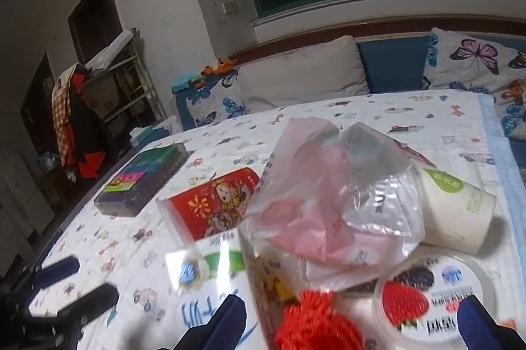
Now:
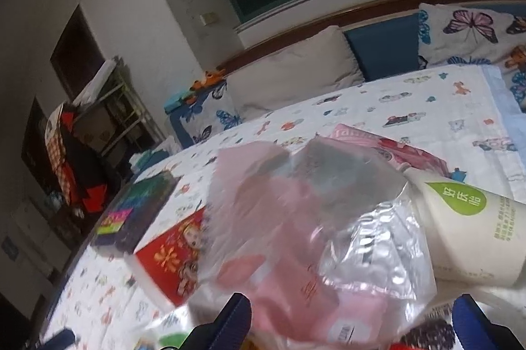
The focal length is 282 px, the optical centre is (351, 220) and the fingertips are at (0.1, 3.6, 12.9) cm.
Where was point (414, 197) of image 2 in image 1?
[414, 175]
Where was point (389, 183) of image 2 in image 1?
[399, 162]
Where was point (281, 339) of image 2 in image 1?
[304, 266]
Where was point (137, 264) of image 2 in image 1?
[167, 209]
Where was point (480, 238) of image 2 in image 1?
[456, 208]
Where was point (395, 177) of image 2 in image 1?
[404, 159]
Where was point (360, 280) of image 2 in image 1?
[373, 222]
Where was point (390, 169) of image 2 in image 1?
[401, 154]
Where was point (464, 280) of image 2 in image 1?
[443, 243]
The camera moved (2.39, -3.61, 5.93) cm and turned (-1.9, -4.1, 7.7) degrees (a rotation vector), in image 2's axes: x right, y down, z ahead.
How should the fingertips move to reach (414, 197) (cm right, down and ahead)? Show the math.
Match in image 1: (414, 175)
Lens distortion: small
With the camera's turn undone = (414, 175) rotated by (1.9, 4.1, -7.7) degrees = (429, 155)
Shift in y = 155 - 197 = -42 px
Pixels from centre = 155 - 220 = -65 px
Depth = (focal length · move down - pixels from centre · move ahead) / shift = (282 · (-3.61) - (-65) · 5.93) / (-42) = (-1018.02 - (-385.45)) / (-42) = -632.57 / (-42) = 15.1 cm
Right of the camera = (x - centre x) · depth / focal length = (414 - 351) · 15.1 / 282 = 3.4 cm
Down from the camera = (y - centre y) · depth / focal length = (197 - 220) · 15.1 / 282 = -1.2 cm
From the fingertips = (right, down, depth) - fingertips = (3.4, -1.2, 15.1) - (0.1, 3.6, 12.9) = (3.3, -4.8, 2.2) cm
Between the fingers? no
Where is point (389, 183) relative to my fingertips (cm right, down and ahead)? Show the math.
Match in image 1: (399, 162)
Lens distortion: too large to triangulate
Estimated depth ≈ 13.5 cm
Right of the camera = (x - centre x) · depth / focal length = (389 - 351) · 13.5 / 282 = 1.8 cm
Down from the camera = (y - centre y) · depth / focal length = (183 - 220) · 13.5 / 282 = -1.8 cm
From the fingertips = (right, down, depth) - fingertips = (1.8, -1.8, 13.5) - (0.1, 3.6, 12.9) = (1.7, -5.4, 0.6) cm
Between the fingers? no
